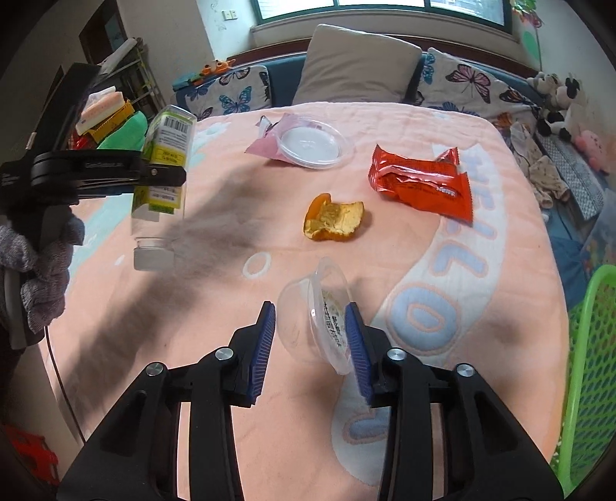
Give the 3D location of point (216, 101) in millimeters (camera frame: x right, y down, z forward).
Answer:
(-517, -816, 1054)

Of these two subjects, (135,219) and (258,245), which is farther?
(258,245)

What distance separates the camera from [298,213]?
23.2cm

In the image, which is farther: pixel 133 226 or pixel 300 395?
pixel 133 226

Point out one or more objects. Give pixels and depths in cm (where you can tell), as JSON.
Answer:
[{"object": "pink blanket", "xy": [200, 316], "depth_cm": 18.0}, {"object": "pink packet", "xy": [266, 145], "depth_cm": 27.1}, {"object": "clear plastic cup", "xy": [312, 320]}]

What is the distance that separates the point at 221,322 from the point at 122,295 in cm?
15.3

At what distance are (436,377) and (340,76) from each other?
107.9cm

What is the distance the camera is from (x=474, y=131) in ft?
0.955

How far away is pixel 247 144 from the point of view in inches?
14.02

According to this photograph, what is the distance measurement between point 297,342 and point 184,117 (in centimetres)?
23.0

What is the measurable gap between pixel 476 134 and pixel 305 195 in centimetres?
31.0

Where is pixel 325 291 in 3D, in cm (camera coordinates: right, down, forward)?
(0.8, 2.3, 13.1)

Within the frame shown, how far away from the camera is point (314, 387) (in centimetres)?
13.6

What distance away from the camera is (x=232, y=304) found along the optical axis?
0.183 m

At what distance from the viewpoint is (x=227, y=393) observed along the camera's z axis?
0.063m

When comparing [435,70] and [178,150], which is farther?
[435,70]

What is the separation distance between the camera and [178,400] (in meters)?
0.060

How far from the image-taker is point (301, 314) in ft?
0.411
